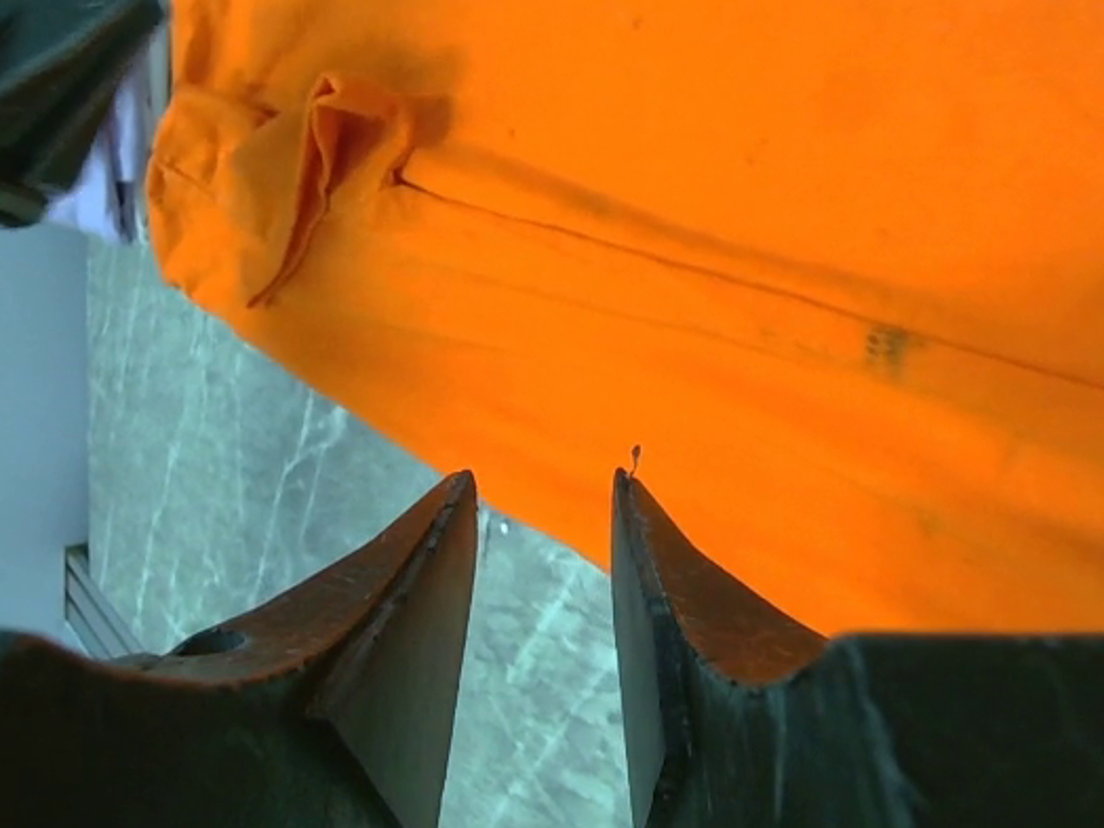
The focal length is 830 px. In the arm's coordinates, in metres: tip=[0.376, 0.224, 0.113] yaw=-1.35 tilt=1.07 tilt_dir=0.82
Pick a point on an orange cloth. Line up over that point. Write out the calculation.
Orange cloth: pixel (845, 228)
Spot straight below the gripper: (808, 447)
Error right in the image ≈ 0.009 m
Error up in the image ≈ 0.055 m
Image right, in the arm's axes = (cos(yaw), sin(yaw)) = (cos(-1.35), sin(-1.35)) = (0.219, -0.976)
Image up, in the arm's axes = (-sin(yaw), cos(yaw)) = (0.976, 0.219)
Move = error right · image right + error up · image up = 0.009 · (0.219, -0.976) + 0.055 · (0.976, 0.219) = (0.056, 0.003) m
Goal = tip + move = (0.376, 0.224) + (0.056, 0.003) = (0.432, 0.227) m
Distance to move = √(0.056² + 0.003²) = 0.056 m
Lined up to begin with (within 0.02 m)? 0.056 ≥ 0.02, so no
